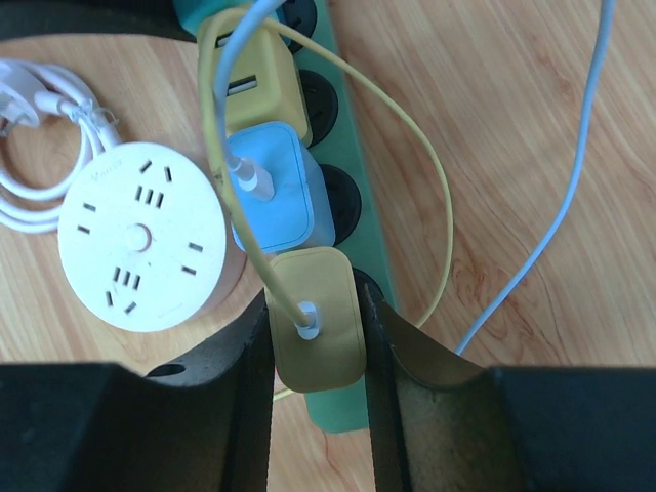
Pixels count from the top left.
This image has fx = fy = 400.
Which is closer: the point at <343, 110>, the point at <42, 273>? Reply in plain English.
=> For the point at <343, 110> versus the point at <42, 273>, closer to the camera is the point at <343, 110>.
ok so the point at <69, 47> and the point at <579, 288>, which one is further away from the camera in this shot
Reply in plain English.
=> For the point at <69, 47> versus the point at <579, 288>, the deeper object is the point at <69, 47>.
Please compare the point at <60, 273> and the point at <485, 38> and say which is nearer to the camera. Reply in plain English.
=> Of the point at <60, 273> and the point at <485, 38>, the one in front from the camera's view is the point at <485, 38>.
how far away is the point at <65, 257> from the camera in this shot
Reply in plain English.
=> Seen from the camera, the point at <65, 257> lies at a depth of 8.4 inches.
